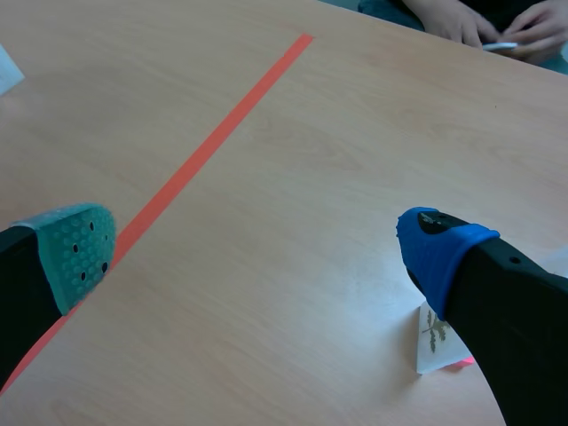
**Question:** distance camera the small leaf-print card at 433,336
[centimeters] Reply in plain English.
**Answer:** From the viewpoint of this photo, the small leaf-print card at 433,336 is 25.9 cm away.

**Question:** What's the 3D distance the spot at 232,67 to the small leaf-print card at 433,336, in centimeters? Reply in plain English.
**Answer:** Measured in 3D, the distance from the spot at 232,67 to the small leaf-print card at 433,336 is 40.9 cm.

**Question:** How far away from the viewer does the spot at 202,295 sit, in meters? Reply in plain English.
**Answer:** The estimated depth of the spot at 202,295 from the camera is 0.311 m.

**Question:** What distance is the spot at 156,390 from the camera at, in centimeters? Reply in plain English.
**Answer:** The depth of the spot at 156,390 is 27.1 cm.

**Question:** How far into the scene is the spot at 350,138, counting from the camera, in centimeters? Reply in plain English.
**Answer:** Looking through the camera, the spot at 350,138 is about 41.2 cm away.

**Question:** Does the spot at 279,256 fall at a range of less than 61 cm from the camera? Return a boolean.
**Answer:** true

